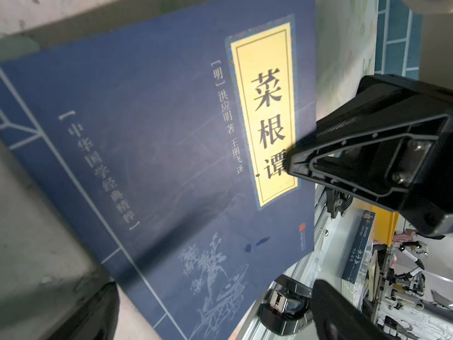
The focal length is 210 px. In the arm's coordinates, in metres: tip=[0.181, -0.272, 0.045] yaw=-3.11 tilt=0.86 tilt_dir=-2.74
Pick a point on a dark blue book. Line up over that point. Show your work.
Dark blue book: pixel (151, 121)
Where the gripper would land: (180, 269)
Offset right in the image ≈ -0.015 m
Offset up in the image ≈ 0.069 m
Image right, in the arm's axes = (cos(yaw), sin(yaw)) = (cos(-3.11), sin(-3.11)) = (-1.000, -0.032)
Image up, in the arm's axes = (-sin(yaw), cos(yaw)) = (0.032, -1.000)
Move = offset right × image right + offset up × image up = -0.015 × (-1.000, -0.032) + 0.069 × (0.032, -1.000) = (0.017, -0.069) m
Target = tip + move = (0.181, -0.272) + (0.017, -0.069) = (0.198, -0.341) m
Length of the move = √(0.017² + (-0.069)²) = 0.071 m
Already lined up (within 0.02 m)? 0.071 ≥ 0.02, so no
